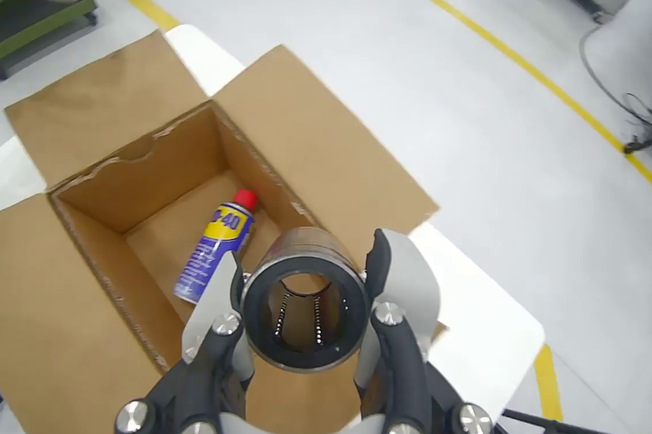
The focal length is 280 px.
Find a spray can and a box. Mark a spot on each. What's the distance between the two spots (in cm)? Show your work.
Spray can: at (228, 230), depth ≈ 41.1 cm
Box: at (64, 281), depth ≈ 27.6 cm
Gap across the image ≈ 14.8 cm
Depth gap = 41.1 - 27.6 = 13.5 cm
Distance = √(gap across the image² + depth gap²) = √(14.8² + 13.5²) = 20.0 cm
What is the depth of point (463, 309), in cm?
49.0
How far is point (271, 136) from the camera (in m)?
0.34
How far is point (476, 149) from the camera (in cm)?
143.0
